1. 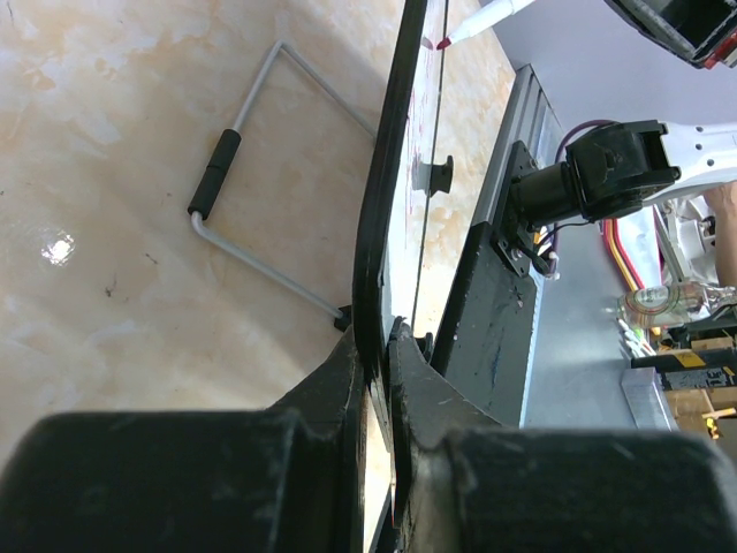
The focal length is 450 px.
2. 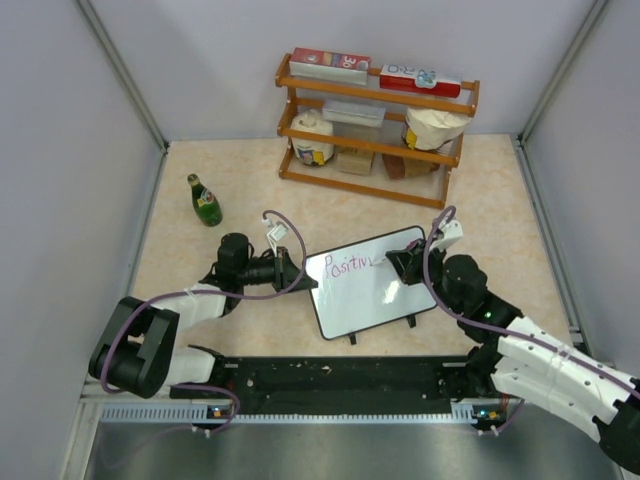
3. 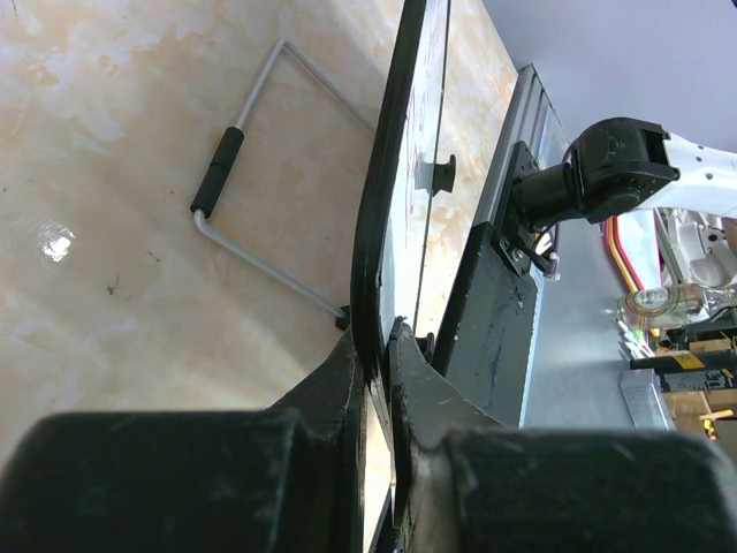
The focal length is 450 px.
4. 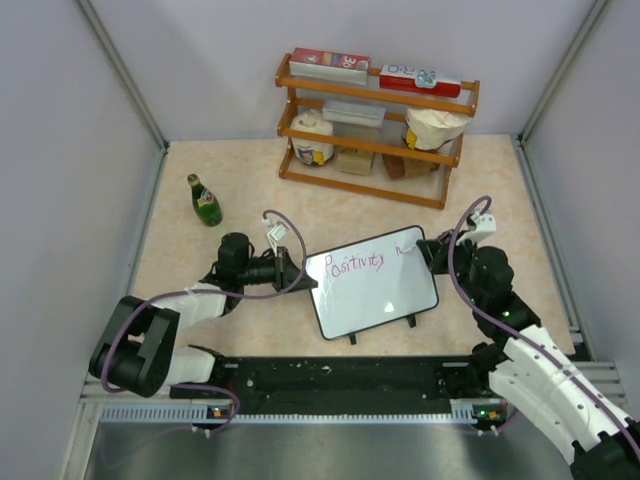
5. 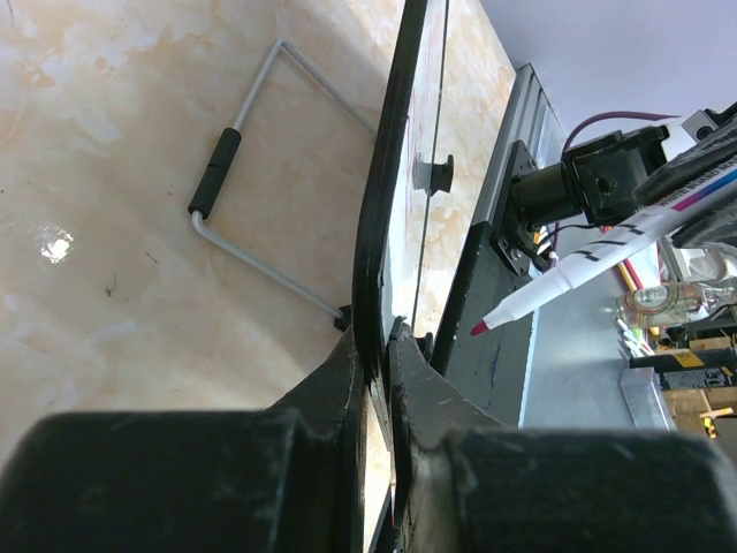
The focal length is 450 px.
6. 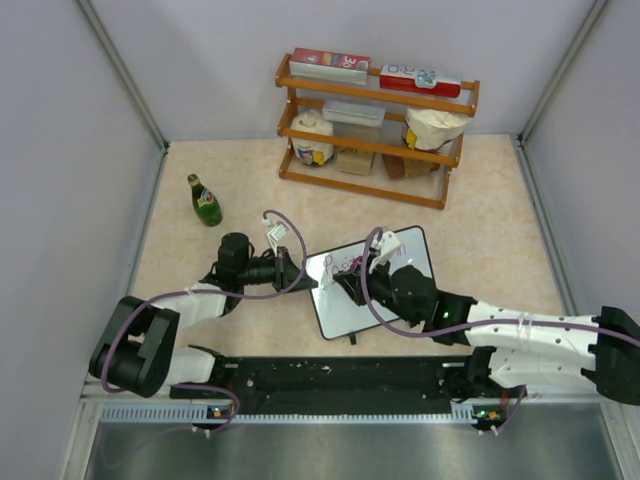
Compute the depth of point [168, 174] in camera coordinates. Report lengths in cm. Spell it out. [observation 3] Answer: Twenty-one centimetres.
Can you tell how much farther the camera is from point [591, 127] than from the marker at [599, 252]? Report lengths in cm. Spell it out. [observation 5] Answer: Sixty-one centimetres.
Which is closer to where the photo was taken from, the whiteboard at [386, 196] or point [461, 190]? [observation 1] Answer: The whiteboard at [386, 196].
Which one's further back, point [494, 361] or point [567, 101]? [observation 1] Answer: Point [567, 101].
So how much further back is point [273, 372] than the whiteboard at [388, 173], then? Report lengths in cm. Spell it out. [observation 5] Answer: Fourteen centimetres.
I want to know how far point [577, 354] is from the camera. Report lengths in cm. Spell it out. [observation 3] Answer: Fifty-nine centimetres.
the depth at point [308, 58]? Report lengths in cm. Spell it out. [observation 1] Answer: Thirty-one centimetres.
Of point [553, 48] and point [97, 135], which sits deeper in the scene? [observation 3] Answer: Point [553, 48].
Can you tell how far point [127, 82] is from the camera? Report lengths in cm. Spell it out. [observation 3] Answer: Twenty centimetres.
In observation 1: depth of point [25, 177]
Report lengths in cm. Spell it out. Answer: Seventeen centimetres.
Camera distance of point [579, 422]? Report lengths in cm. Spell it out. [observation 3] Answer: Fifty-five centimetres.
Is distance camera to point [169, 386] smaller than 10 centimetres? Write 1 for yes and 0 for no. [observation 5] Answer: 0
